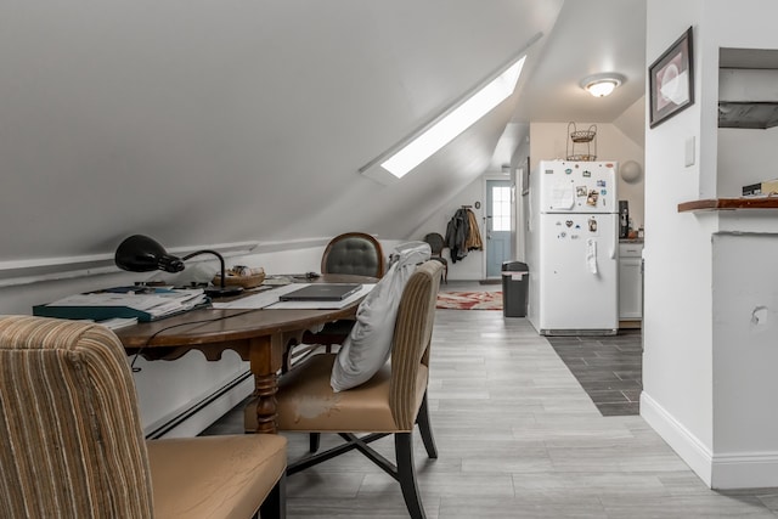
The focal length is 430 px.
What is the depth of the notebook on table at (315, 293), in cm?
152.0
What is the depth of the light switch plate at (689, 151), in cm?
171.5
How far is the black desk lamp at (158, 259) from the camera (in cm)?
131.8
